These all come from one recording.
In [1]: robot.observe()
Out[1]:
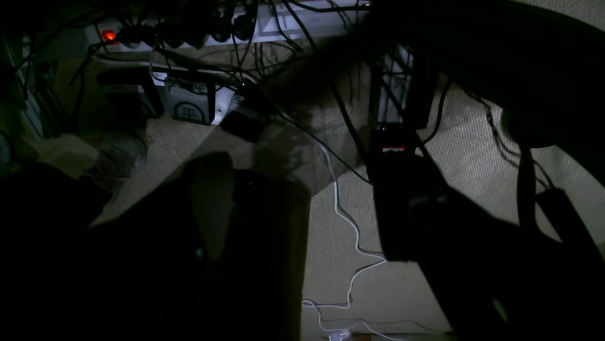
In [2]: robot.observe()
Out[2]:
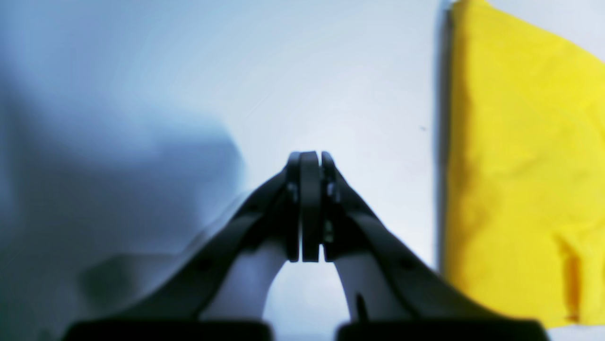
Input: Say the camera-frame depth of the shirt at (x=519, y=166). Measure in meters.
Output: 0.200 m
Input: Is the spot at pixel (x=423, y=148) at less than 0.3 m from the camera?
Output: Yes
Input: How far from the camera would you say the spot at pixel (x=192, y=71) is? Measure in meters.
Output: 0.183 m
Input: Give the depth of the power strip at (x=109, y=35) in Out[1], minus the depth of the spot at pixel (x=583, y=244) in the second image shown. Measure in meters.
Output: 0.246 m
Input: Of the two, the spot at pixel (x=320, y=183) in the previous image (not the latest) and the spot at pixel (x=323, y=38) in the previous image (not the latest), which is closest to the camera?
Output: The spot at pixel (x=323, y=38) in the previous image (not the latest)
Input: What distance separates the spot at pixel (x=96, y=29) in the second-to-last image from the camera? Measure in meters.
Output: 0.439 m
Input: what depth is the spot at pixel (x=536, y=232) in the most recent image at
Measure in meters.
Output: 0.195 m
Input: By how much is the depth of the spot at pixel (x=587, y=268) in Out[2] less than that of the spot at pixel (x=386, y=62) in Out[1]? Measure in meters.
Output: 0.294 m
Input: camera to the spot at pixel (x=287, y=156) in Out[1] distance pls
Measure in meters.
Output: 0.656 m
